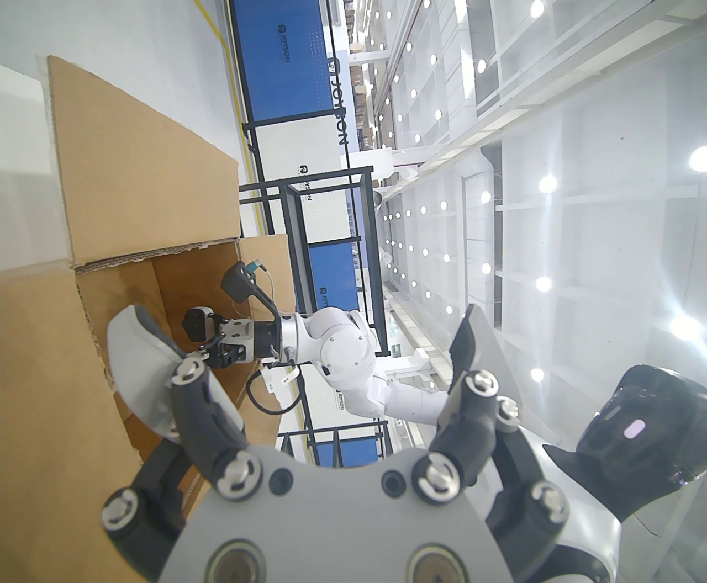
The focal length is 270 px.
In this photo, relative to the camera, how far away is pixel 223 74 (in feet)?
7.948

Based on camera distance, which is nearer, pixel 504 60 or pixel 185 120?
pixel 185 120

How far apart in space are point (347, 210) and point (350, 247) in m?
0.437

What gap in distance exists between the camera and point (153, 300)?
0.435 meters

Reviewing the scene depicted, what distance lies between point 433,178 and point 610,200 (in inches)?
156.04

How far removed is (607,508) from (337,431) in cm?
150.7

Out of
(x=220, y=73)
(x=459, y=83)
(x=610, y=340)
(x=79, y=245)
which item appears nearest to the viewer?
(x=79, y=245)

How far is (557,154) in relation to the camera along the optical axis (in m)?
3.645

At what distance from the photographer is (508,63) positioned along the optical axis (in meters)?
3.884

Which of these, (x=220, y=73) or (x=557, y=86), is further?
(x=557, y=86)

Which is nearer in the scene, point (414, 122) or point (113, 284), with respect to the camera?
point (113, 284)

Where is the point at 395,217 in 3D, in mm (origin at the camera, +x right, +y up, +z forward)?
(1665, 2277, 7602)

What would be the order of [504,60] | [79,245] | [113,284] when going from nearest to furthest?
[79,245] < [113,284] < [504,60]

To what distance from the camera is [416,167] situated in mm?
6308

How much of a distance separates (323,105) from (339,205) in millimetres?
1073

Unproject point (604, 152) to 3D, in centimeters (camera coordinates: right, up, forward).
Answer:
(334.4, 180.2, 303.5)

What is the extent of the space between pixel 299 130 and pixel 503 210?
385.1 cm

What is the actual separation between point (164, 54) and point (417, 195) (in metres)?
6.657

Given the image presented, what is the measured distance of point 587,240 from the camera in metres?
3.385

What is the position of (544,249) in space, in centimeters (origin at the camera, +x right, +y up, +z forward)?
(323.1, 72.9, 401.7)

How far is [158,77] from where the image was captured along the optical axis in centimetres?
143.6

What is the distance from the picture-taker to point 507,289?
15.860 feet

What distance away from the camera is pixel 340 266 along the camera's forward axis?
130.72 inches
